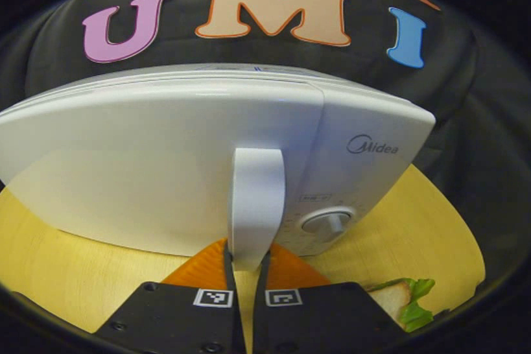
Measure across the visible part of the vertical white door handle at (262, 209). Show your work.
True size ≈ 2.5 cm
Opposite edges: (230, 208), (283, 210)
Size in the image = √((283 − 230)² + (210 − 208)²) = 53 px
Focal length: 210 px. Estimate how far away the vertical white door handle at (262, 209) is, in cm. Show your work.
Depth = focal length × true size / size in the image = 210 × 2.5 / 53 = 9.9 cm
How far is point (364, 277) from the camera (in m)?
0.21
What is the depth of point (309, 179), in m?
0.12
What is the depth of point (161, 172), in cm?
11.8
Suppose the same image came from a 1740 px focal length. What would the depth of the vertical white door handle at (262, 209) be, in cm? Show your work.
Depth = focal length × true size / size in the image = 1740 × 2.5 / 53 = 82.1 cm
